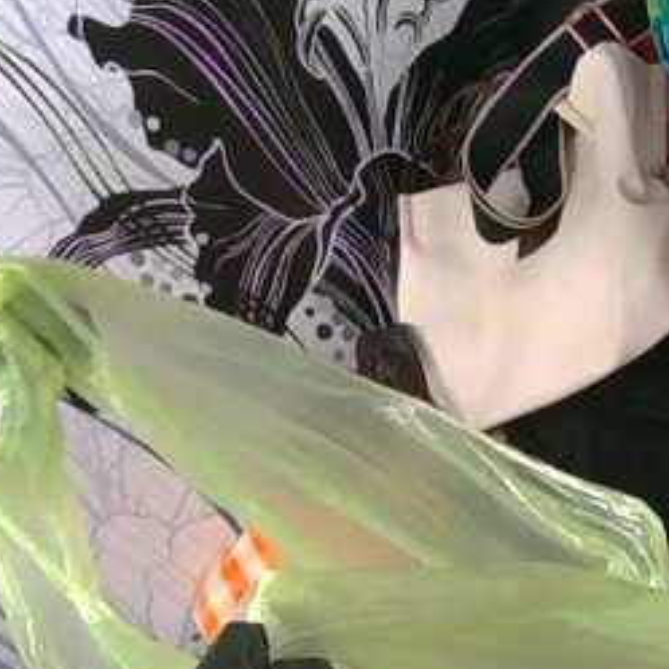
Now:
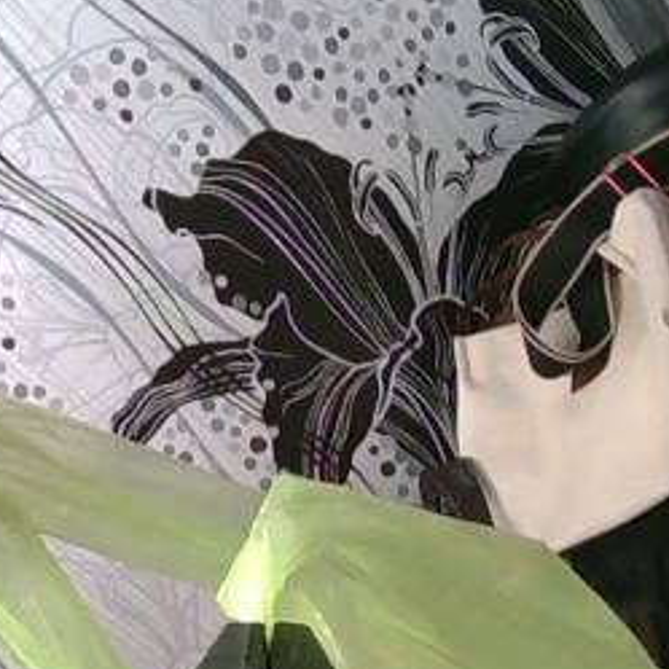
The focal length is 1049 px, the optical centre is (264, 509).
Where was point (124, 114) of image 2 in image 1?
out of view
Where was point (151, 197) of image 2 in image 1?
[77, 25]
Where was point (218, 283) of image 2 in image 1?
[150, 125]
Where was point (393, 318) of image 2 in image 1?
[336, 171]
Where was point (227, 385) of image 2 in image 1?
[157, 238]
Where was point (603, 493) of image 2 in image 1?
[542, 367]
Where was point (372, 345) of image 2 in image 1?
[312, 199]
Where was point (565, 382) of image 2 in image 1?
[511, 249]
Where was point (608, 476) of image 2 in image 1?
[549, 350]
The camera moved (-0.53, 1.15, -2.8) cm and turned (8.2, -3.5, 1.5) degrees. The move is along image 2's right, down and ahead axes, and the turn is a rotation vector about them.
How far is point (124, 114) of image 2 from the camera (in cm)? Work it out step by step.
Match in image 1: out of view, so can't triangulate
Depth ≈ 78.7 cm
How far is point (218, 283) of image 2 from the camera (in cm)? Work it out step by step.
Match in image 1: (150, 125)
Lens distortion: small
Without the rotation = (150, 125) rotated by (-8.2, 3.5, -1.5) degrees = (210, 291)
Disparity in x = 210 - 218 = -8 px, too small to triangulate
Depth ≈ 85.3 cm
